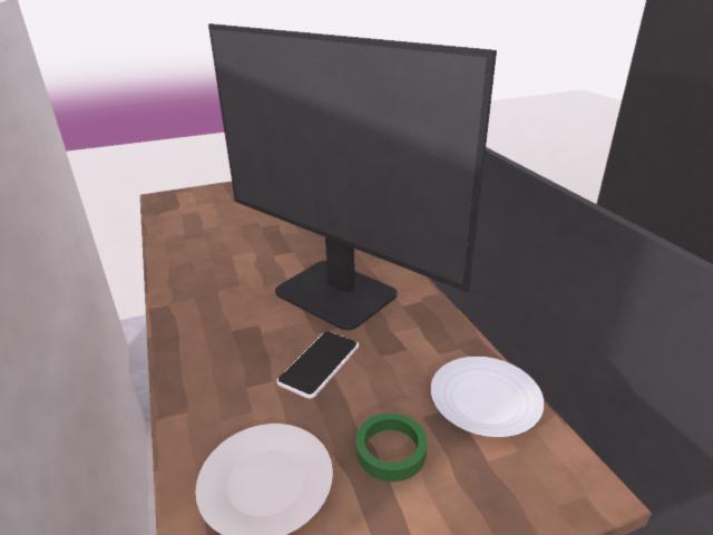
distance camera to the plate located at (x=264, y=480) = 69.3cm
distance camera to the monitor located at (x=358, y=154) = 87.4cm
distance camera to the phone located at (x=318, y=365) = 88.2cm
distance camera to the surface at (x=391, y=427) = 76.5cm
